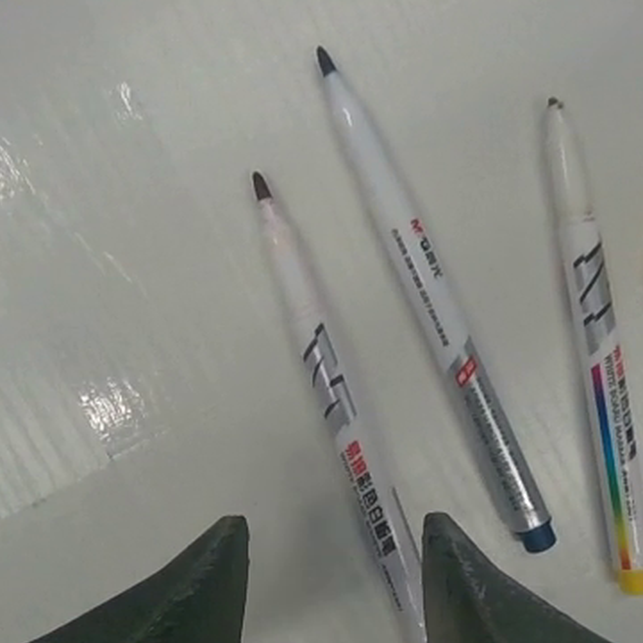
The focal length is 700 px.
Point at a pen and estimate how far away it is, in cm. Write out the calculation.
Pixel: (406, 240)
Endpoints: (324, 48), (539, 550)
Size in pixels = √((539 − 324)² + (550 − 48)²) = 546 px
True size ≈ 13.4 cm
Distance from the camera = focal length × true size / size in pixels = 700 × 13.4 / 546 = 17.2 cm
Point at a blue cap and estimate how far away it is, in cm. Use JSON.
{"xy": [540, 538], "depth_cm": 18.0}
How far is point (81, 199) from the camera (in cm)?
16.1
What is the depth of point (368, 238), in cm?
17.1
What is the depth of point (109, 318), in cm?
16.5
